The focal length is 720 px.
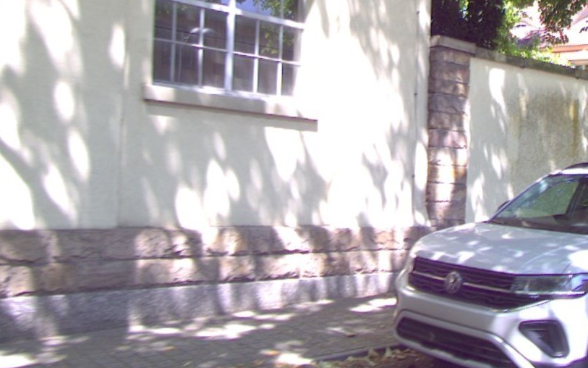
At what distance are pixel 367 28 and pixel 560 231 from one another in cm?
397

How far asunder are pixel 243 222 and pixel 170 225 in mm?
819

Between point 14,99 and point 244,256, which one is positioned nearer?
point 14,99

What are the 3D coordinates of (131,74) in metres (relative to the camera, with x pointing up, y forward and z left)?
(0.94, 6.63, 1.44)

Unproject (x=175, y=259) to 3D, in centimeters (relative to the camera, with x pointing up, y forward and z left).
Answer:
(-66, 675, 107)

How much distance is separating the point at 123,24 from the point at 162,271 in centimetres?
214

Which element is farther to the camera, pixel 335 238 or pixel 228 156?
pixel 335 238

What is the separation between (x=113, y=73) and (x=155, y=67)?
75 cm

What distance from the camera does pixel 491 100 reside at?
9222 mm

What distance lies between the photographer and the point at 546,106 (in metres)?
9.81

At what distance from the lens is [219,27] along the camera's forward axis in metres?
7.57

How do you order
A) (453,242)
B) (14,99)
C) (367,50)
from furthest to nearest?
(367,50), (14,99), (453,242)

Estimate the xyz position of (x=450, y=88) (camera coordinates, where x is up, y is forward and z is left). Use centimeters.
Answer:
(114, 870, -194)

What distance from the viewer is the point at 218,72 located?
24.9 ft

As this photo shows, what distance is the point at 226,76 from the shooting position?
736 cm

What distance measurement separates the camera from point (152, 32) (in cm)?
683

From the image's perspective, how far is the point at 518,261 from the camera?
4368mm

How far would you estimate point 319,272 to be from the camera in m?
7.70

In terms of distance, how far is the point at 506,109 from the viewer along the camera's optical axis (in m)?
9.39

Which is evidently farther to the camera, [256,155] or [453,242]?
[256,155]

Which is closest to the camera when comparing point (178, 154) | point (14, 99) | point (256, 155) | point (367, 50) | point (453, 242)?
point (453, 242)

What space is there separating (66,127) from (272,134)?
81.7 inches

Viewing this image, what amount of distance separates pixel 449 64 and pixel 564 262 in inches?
194
